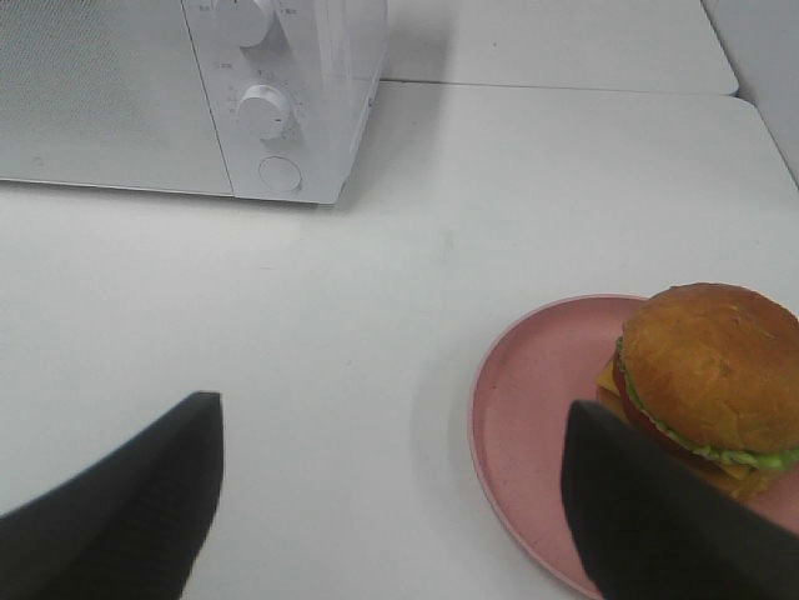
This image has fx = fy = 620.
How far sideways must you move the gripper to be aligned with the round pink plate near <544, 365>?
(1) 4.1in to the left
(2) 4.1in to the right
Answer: 2
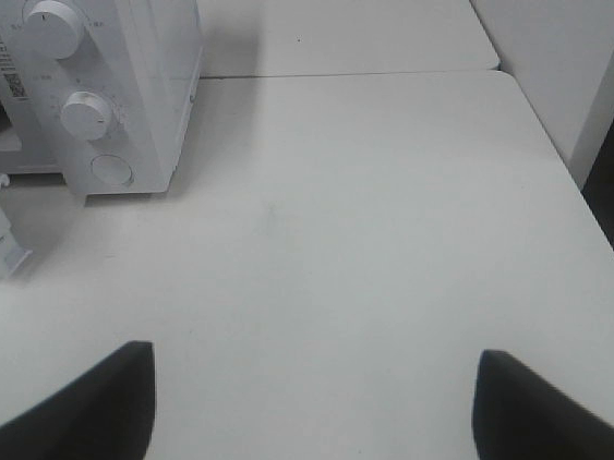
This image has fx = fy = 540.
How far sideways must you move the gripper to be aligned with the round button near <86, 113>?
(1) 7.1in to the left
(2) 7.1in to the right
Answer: 1
